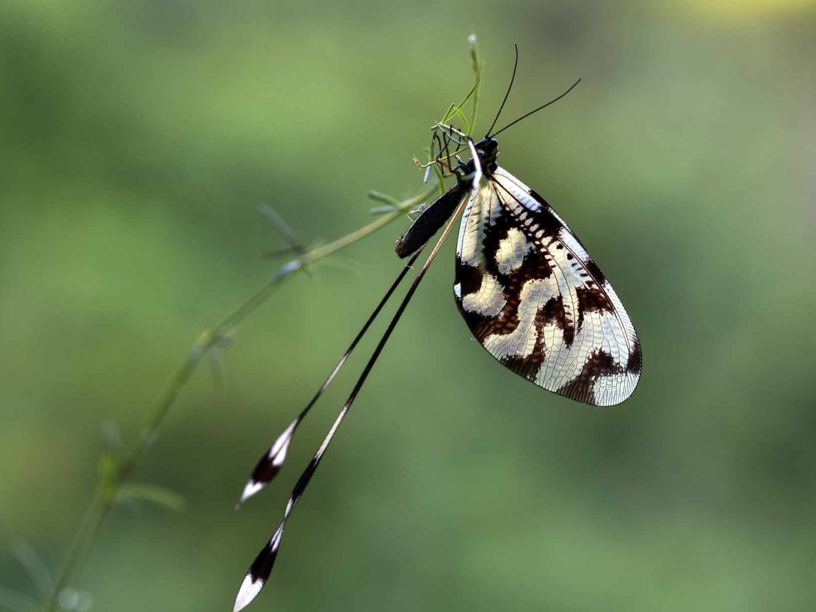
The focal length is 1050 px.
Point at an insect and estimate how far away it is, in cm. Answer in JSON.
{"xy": [495, 301], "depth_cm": 10.1}
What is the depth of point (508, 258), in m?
0.102
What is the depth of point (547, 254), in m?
0.101
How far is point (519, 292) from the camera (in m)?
0.101
